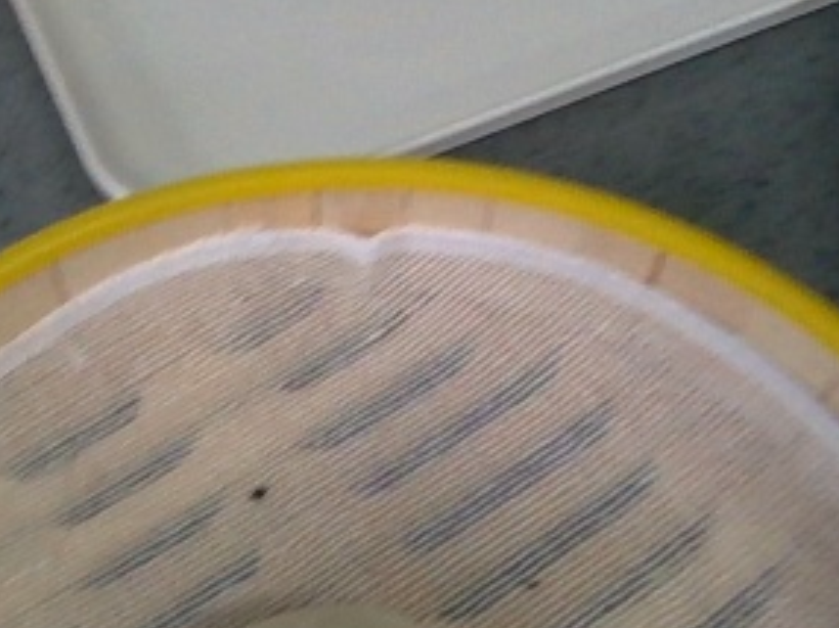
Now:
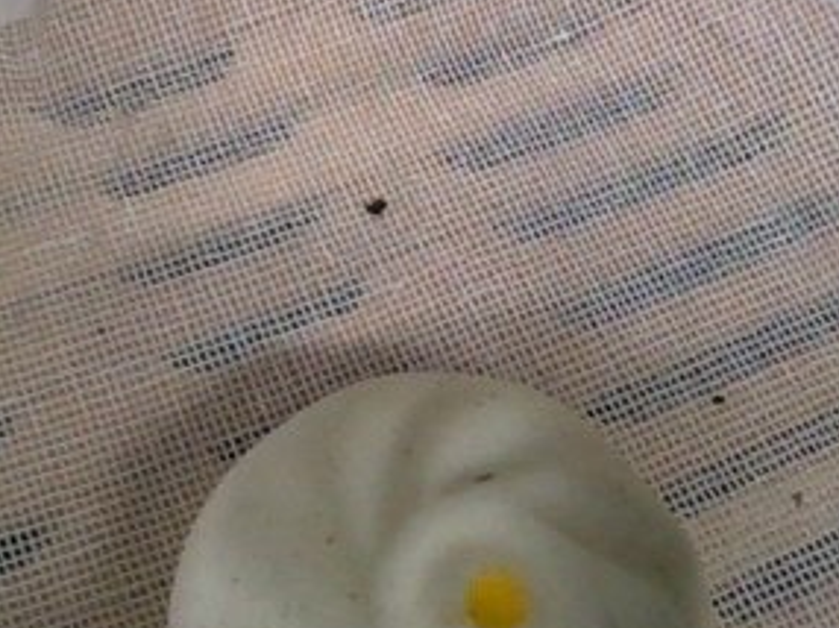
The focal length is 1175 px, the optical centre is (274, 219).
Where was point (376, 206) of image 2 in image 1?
[260, 492]
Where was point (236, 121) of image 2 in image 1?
[147, 451]
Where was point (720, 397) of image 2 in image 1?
[535, 582]
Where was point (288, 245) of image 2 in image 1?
[200, 535]
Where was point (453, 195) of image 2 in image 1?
[315, 471]
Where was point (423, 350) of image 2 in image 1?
[310, 595]
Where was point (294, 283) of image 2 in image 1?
[208, 563]
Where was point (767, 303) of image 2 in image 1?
[560, 503]
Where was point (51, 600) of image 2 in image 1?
out of view
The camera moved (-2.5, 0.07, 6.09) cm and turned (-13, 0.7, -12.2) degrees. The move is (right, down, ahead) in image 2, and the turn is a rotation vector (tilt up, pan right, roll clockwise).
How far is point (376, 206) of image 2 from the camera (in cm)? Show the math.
Same point in image 1: (260, 492)
Lens distortion: small
With the camera's turn undone = (260, 492) rotated by (13, -0.7, 12.2) degrees = (218, 212)
Shift in x = 218 − 376 = -158 px
Pixels from centre = 218 − 274 = -56 px
Depth = (focal length × move right − pixels from centre × move ahead) ÷ shift = (1175 × (-2.5) − (-56) × 6.09) ÷ (-158) = (-2937.5 − (-341.04)) ÷ (-158) = -2596.46 ÷ (-158) = 16.4 cm
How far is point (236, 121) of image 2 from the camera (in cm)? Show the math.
Same point in image 1: (147, 451)
Lens distortion: small
With the camera's turn undone = (147, 451) rotated by (13, -0.7, 12.2) degrees = (117, 151)
Shift in x = 117 − 236 = -119 px
Pixels from centre = 117 − 274 = -157 px
Depth = (focal length × move right − pixels from centre × move ahead) ÷ shift = (1175 × (-2.5) − (-157) × 6.09) ÷ (-119) = (-2937.5 − (-956.13)) ÷ (-119) = -1981.37 ÷ (-119) = 16.7 cm
